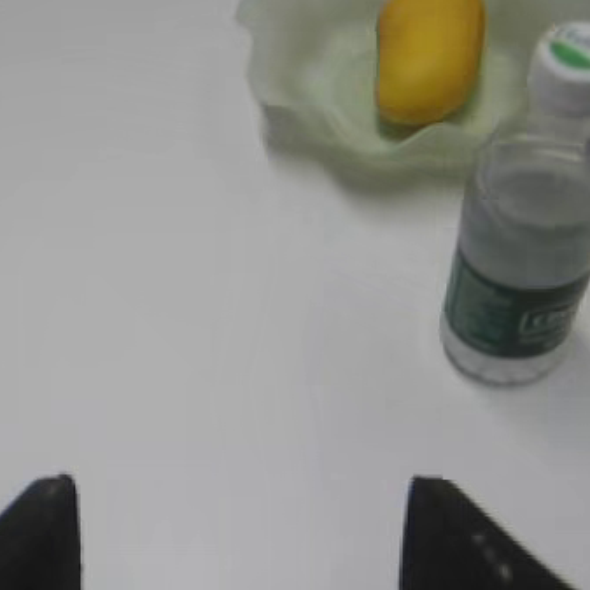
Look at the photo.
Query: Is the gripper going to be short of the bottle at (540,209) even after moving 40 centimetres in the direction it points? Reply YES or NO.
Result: NO
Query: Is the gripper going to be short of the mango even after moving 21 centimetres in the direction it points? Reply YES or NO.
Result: YES
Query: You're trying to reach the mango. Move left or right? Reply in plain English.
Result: right
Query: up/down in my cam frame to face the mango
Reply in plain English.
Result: Needs to go up.
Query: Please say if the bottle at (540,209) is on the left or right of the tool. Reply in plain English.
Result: I'm going with right.
